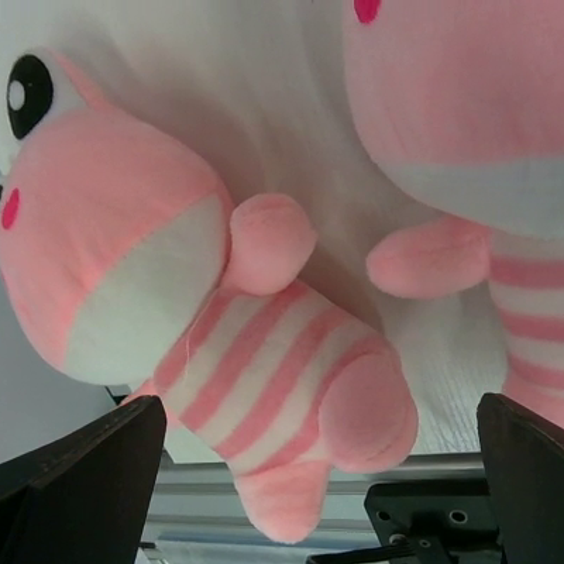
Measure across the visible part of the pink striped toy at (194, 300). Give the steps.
Physical size ≈ 16.5 cm
Endpoints: (16, 160), (398, 461)
Size in the image = sqrt((398 - 16)^2 + (461 - 160)^2) = 486 px
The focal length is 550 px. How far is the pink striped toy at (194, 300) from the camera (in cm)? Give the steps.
Depth = focal length * physical size / size in the image = 550 * 16.5 / 486 = 18.7 cm
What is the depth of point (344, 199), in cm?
21.8
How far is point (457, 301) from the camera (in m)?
0.224
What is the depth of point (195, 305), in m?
0.197
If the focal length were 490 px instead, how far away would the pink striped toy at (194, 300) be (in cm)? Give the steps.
Depth = focal length * physical size / size in the image = 490 * 16.5 / 486 = 16.6 cm
